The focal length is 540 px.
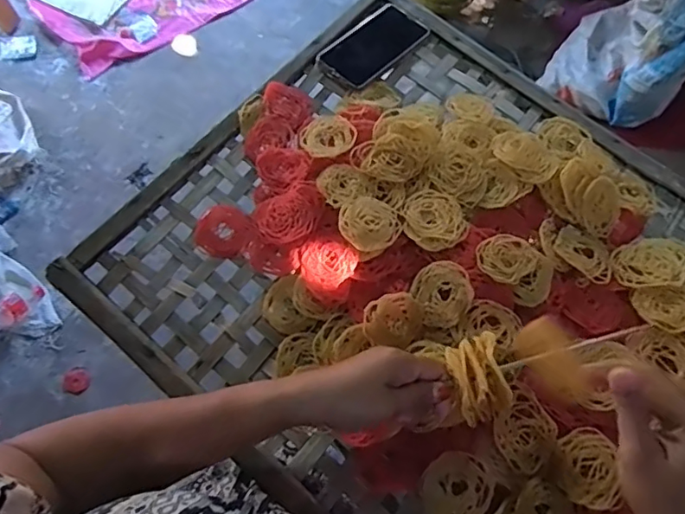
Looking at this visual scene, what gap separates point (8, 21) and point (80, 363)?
1499mm

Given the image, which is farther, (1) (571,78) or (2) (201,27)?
(2) (201,27)

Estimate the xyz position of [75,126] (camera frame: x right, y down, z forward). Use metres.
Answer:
(-0.945, -0.461, 1.927)

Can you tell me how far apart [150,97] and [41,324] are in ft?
2.854

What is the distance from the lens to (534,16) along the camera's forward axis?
2.113m

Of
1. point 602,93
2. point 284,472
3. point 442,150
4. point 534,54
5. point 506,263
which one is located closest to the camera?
point 284,472

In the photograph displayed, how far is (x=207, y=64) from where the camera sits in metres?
2.009

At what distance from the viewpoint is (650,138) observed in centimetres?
180.6

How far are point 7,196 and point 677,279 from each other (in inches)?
74.20

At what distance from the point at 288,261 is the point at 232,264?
0.205 ft

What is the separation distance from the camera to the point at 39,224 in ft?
5.826

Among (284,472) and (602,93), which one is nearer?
(284,472)

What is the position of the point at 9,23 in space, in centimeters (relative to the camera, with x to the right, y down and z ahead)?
(-132.9, -93.2, 217.3)

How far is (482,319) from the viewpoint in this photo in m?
0.539

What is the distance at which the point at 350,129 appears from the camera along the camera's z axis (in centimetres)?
63.9

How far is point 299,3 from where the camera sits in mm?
2053

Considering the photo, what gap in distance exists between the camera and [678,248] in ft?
2.079

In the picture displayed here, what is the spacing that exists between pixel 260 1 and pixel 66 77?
0.781 meters

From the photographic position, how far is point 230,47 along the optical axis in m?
2.022

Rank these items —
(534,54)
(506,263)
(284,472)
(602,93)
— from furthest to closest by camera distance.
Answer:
1. (534,54)
2. (602,93)
3. (506,263)
4. (284,472)

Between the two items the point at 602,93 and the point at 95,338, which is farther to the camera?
the point at 602,93

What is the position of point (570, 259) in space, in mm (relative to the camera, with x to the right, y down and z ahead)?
(246, 2, 589)

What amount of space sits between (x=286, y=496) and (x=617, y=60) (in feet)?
5.903
